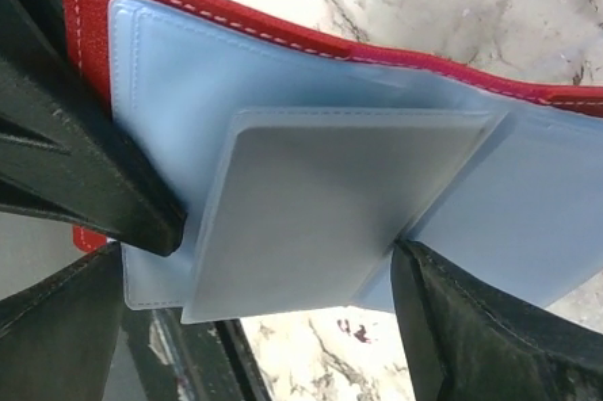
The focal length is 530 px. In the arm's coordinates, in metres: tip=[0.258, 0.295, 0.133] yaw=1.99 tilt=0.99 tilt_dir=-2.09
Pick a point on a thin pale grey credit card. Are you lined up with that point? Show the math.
Thin pale grey credit card: pixel (316, 190)
Spot straight below the gripper: (262, 253)
Gap right in the picture ≈ 0.027 m
Gap up in the picture ≈ 0.022 m
Picture right, in the arm's axes = (cos(yaw), sin(yaw)) = (cos(1.99), sin(1.99)) = (-0.407, 0.913)
Picture up, in the arm's axes = (-sin(yaw), cos(yaw)) = (-0.913, -0.407)
Move = gap right × picture right + gap up × picture up = 0.027 × (-0.407, 0.913) + 0.022 × (-0.913, -0.407) = (-0.031, 0.016) m
Goal = tip + move = (0.258, 0.295) + (-0.031, 0.016) = (0.227, 0.311) m
Length of the move = √((-0.031)² + 0.016²) = 0.035 m
Lined up (within 0.02 m)? 0.035 ≥ 0.02, so no
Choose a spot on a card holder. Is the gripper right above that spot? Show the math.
Card holder: pixel (564, 190)
Spot straight below the gripper: (262, 253)
Gap right in the picture ≈ 0.066 m
Gap up in the picture ≈ 0.019 m
Picture right, in the arm's axes = (cos(yaw), sin(yaw)) = (cos(1.99), sin(1.99)) = (-0.407, 0.913)
Picture up, in the arm's axes = (-sin(yaw), cos(yaw)) = (-0.913, -0.407)
Move = gap right × picture right + gap up × picture up = 0.066 × (-0.407, 0.913) + 0.019 × (-0.913, -0.407) = (-0.044, 0.053) m
Goal = tip + move = (0.258, 0.295) + (-0.044, 0.053) = (0.214, 0.348) m
Length of the move = √((-0.044)² + 0.053²) = 0.069 m
Lined up (within 0.02 m)? 0.069 ≥ 0.02, so no
